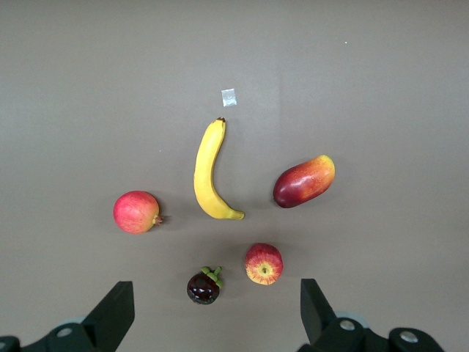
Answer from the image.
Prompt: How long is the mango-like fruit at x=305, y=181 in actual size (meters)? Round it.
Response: 0.11 m

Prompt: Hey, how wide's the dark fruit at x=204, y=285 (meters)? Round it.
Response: 0.06 m

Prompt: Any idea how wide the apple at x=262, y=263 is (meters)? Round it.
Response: 0.07 m

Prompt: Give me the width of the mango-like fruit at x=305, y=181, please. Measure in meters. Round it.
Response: 0.06 m

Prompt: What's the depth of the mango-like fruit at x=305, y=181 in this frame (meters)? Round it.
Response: 0.48 m

